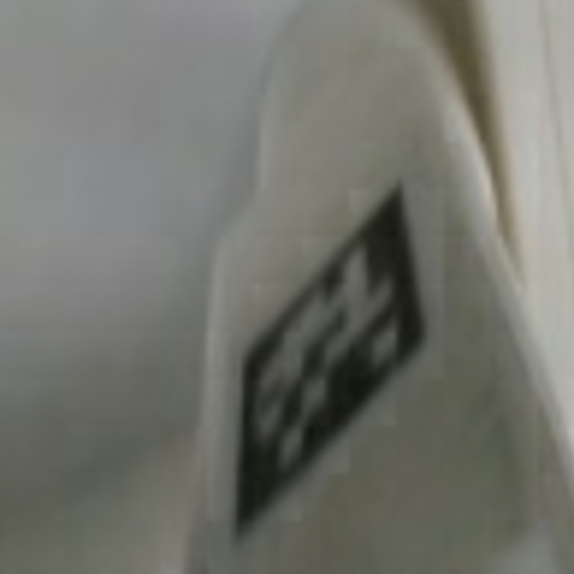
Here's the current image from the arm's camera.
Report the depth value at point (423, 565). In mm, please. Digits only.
65
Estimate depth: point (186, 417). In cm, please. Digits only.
16.3
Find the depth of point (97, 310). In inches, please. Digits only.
6.2
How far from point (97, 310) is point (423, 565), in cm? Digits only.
10.2
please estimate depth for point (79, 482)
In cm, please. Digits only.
16.4
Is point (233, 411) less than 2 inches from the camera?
No
